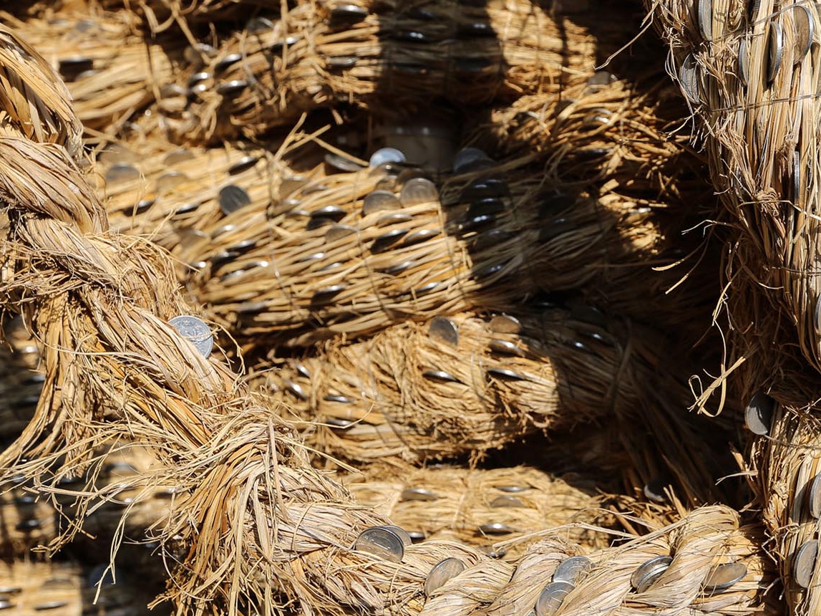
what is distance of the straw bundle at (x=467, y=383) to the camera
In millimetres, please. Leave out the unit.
611
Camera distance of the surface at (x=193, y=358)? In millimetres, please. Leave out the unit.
504
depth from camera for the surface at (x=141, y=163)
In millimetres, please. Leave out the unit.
653
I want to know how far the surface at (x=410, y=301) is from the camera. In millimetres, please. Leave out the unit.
606
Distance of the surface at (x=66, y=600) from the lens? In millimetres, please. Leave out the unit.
664
